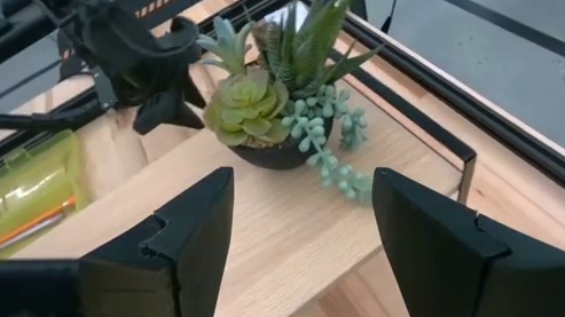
(1) What distance along the pointing axis separates the jaws from the potted plant at column 276, row 108?
Solution: 16 centimetres.
